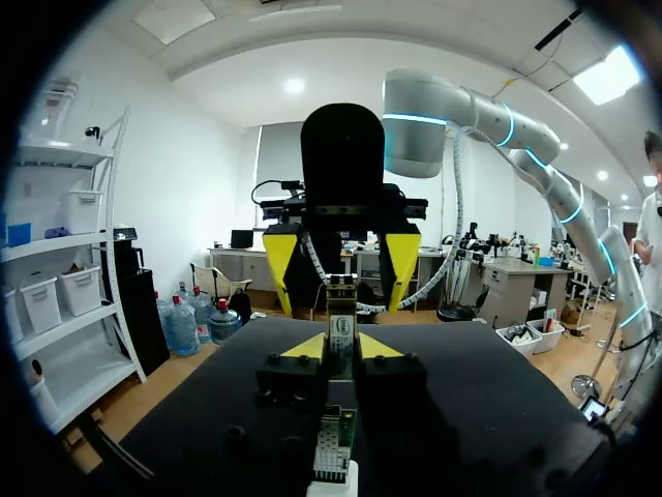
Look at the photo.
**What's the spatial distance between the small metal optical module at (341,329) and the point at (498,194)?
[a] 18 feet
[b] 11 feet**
b

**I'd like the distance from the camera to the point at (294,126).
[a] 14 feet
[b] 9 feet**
b

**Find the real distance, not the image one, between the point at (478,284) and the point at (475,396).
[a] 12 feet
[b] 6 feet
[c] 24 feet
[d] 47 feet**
b

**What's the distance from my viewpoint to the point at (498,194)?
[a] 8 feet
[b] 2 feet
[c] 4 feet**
a

